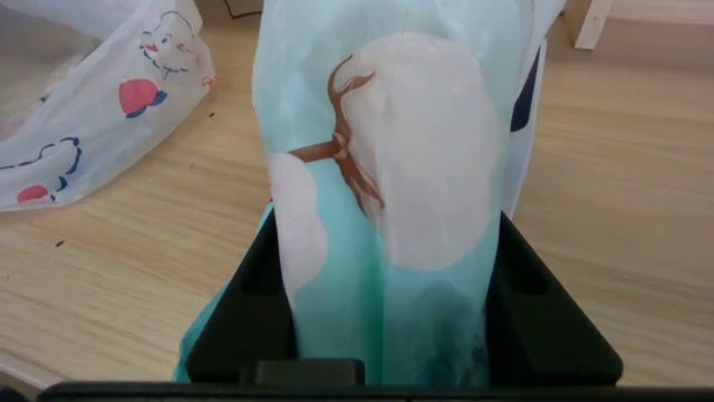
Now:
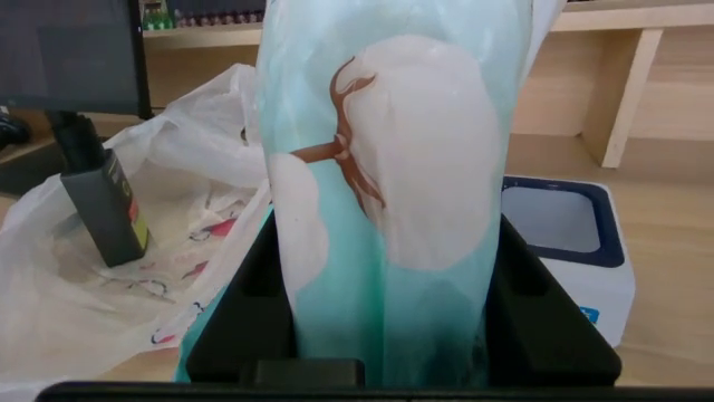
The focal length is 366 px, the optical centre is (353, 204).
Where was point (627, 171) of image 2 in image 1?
[603, 54]
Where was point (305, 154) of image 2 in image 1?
moved
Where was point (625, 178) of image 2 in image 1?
[598, 61]
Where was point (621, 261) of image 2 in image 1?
[518, 128]
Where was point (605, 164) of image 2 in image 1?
[579, 44]
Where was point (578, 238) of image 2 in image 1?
hidden
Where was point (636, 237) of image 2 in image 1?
[584, 126]
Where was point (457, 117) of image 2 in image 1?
moved
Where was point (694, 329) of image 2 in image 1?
[610, 233]
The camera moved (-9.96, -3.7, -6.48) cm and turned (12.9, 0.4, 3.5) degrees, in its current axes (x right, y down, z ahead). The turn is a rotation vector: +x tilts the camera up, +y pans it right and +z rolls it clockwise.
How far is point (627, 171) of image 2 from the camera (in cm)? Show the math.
In image 1: (603, 54)
Lens distortion: small
Without the rotation = (603, 54) rotated by (-12.9, -0.4, -3.5) degrees = (576, 130)
Shift in x = 576 - 627 = -51 px
Pixels from centre = 576 - 353 = 223 px
Depth = (focal length * move right - pixels from centre * move ahead) / shift = (366 * (-9.96) - 223 * (-6.48)) / (-51) = (-3645.36 - (-1445.04)) / (-51) = -2200.32 / (-51) = 43.1 cm
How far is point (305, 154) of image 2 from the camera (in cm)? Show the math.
In image 1: it moved, so can't triangulate
Depth: about 7.6 cm
